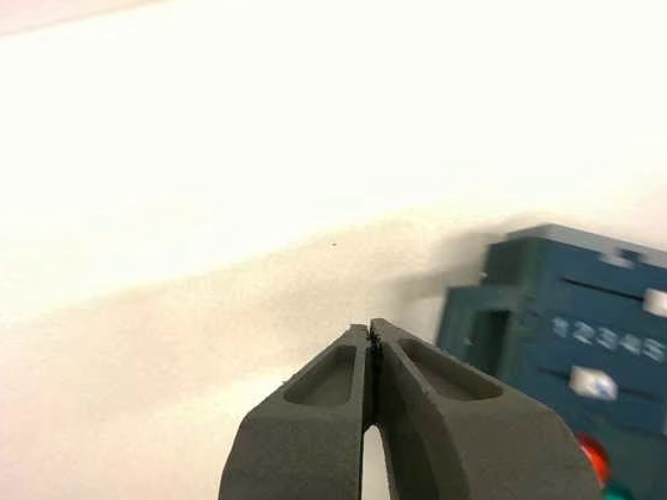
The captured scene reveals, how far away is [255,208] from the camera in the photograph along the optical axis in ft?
1.33

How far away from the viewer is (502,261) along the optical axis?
35.9 centimetres

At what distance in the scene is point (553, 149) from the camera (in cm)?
41.9

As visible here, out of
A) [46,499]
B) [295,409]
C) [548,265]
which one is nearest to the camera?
[295,409]

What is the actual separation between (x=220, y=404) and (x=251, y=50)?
281mm

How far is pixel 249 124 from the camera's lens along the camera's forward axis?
0.41 metres

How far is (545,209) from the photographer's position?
0.41m

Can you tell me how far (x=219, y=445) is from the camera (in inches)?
15.34

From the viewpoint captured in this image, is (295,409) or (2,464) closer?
(295,409)

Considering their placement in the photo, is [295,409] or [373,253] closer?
[295,409]

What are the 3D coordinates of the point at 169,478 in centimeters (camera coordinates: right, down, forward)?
(-12.4, 17.3, 38.6)

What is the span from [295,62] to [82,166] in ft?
0.61

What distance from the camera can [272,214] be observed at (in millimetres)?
405

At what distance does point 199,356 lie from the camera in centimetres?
39.4

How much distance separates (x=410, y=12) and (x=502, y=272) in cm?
22.9

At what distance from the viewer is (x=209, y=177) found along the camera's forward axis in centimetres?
40.6

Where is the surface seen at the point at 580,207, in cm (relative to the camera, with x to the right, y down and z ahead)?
(20.0, -3.5, 41.6)

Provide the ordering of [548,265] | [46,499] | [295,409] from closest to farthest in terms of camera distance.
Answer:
[295,409]
[548,265]
[46,499]

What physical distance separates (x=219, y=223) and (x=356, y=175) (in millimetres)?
114

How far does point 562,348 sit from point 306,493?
0.29m

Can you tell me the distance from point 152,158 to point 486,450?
38.4cm

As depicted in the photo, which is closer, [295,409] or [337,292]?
[295,409]

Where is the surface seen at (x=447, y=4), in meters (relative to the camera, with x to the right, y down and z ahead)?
(0.094, -0.204, 0.425)
